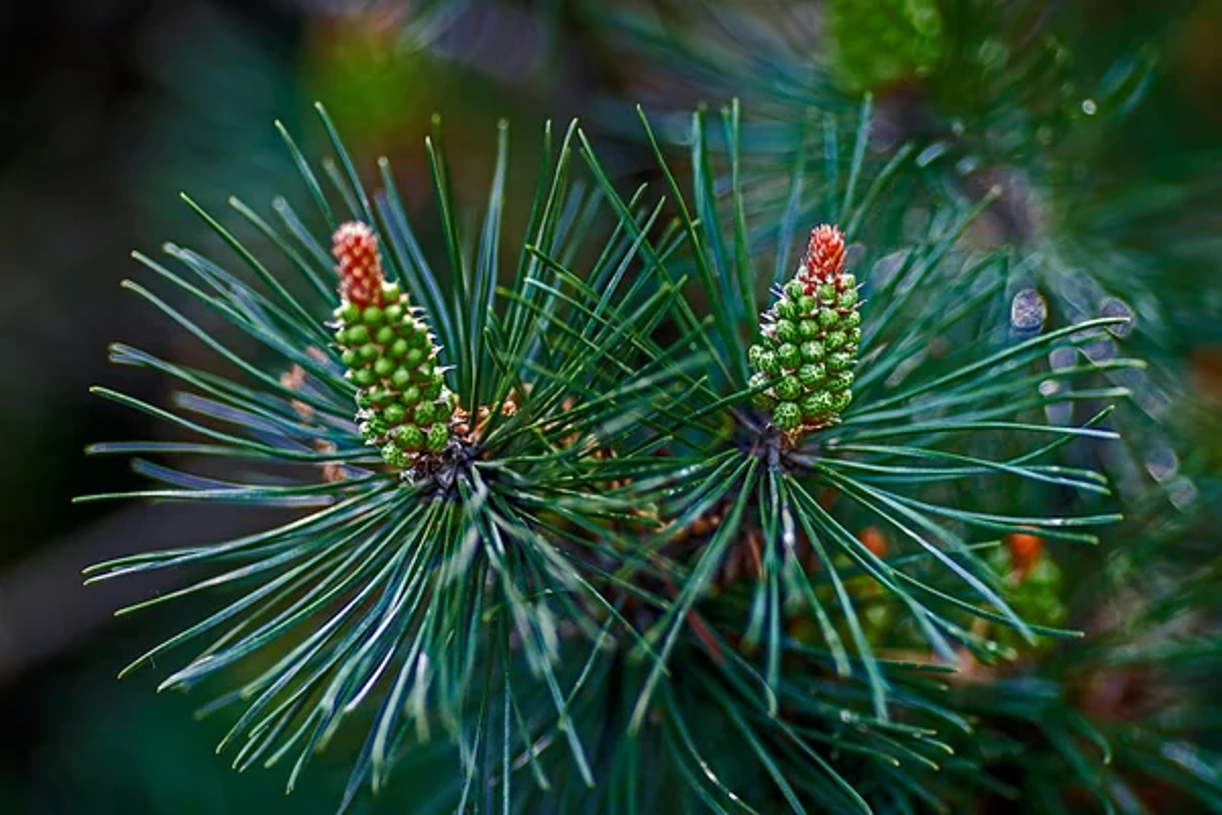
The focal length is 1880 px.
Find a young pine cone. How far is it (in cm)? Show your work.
Position in the image: (387, 357)
Endpoints: (345, 225), (420, 455)
Size in the image = sqrt((420 - 345)^2 + (455 - 225)^2) = 242 px
Real size ≈ 3.9 cm
Distance from the camera = focal length * real size / size in the image = 1880 * 3.9 / 242 = 30.3 cm
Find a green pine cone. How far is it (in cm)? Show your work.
Position in the image: (809, 341)
Endpoints: (791, 435), (831, 227)
Size in the image = sqrt((831 - 791)^2 + (435 - 227)^2) = 212 px
Real size ≈ 3.5 cm
Distance from the camera = focal length * real size / size in the image = 1880 * 3.5 / 212 = 31.0 cm
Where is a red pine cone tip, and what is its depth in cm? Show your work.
Position in the image: (357, 263)
Endpoints: (349, 223), (365, 304)
Size in the image = sqrt((365 - 349)^2 + (304 - 223)^2) = 83 px
Real size ≈ 1.3 cm
Distance from the camera = focal length * real size / size in the image = 1880 * 1.3 / 83 = 29.4 cm
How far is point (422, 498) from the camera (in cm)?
32.2
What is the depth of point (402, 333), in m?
0.30
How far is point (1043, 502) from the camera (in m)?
0.41
